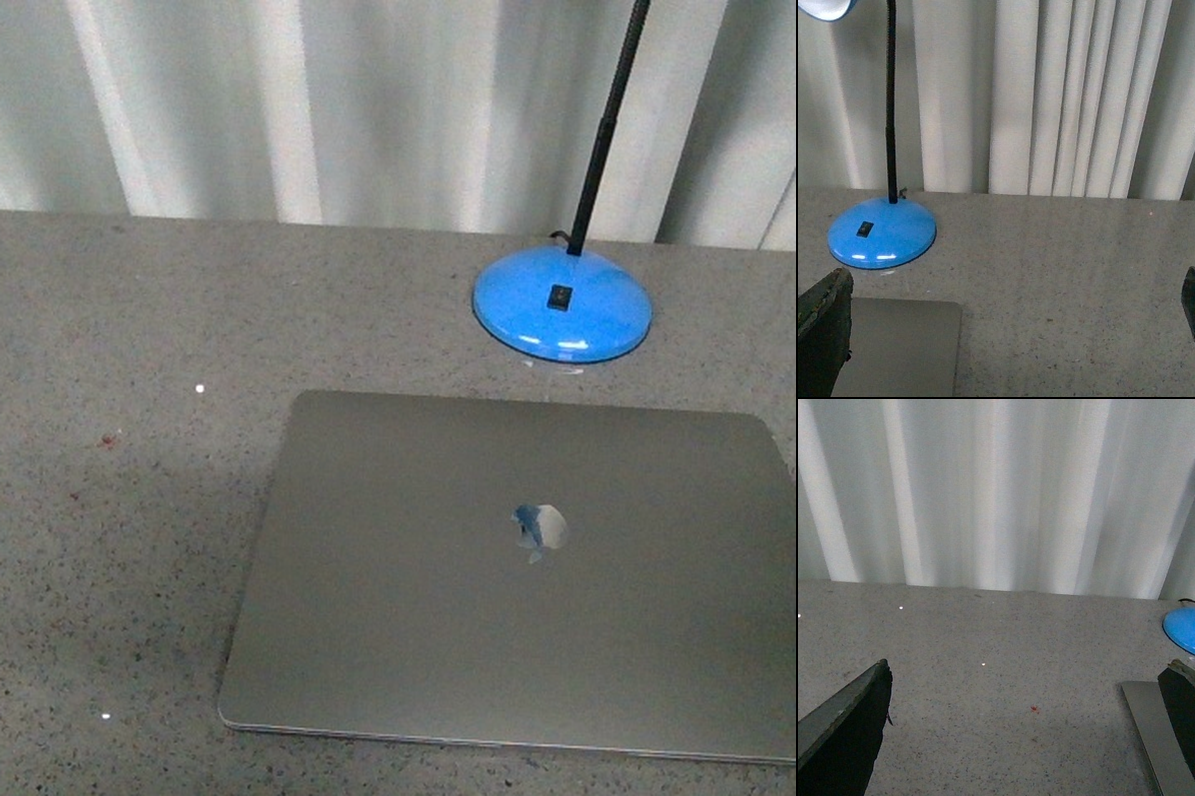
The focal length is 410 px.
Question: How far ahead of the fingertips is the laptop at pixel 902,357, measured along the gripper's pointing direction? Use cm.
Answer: 16 cm.

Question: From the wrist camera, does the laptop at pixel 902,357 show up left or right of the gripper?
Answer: Left.

